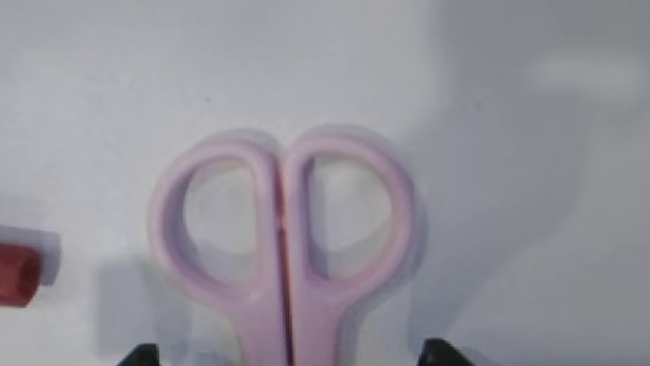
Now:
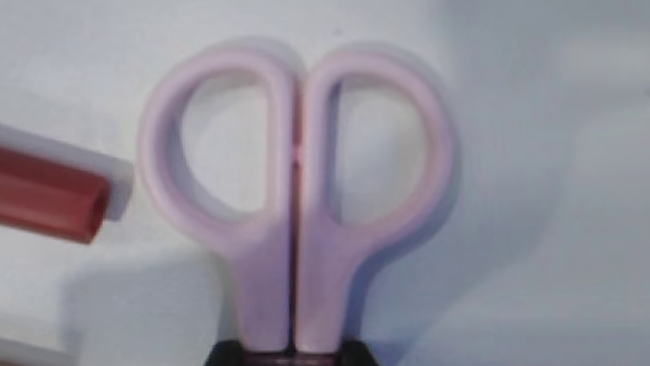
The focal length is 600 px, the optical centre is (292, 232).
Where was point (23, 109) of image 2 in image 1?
out of view
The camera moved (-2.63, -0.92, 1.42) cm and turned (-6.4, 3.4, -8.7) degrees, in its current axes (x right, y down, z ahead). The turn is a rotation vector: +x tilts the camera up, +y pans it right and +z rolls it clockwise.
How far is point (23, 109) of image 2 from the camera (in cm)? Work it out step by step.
In image 1: out of view, so can't triangulate
Depth by eye ≈ 10.5 cm
